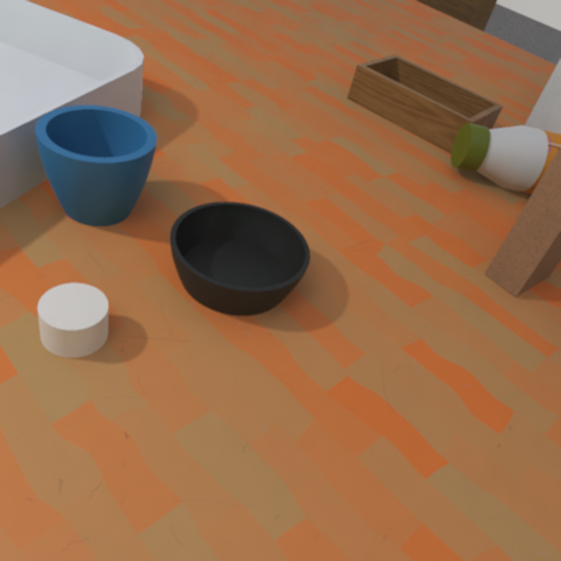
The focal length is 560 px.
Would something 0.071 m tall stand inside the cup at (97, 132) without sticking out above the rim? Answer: No
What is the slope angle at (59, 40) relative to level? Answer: Approximately 90°
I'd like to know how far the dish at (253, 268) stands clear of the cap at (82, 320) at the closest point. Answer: Approximately 0.033 m
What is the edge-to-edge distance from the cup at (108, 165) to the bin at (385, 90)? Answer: Approximately 0.224 m
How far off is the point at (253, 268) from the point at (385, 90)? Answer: Approximately 0.234 m
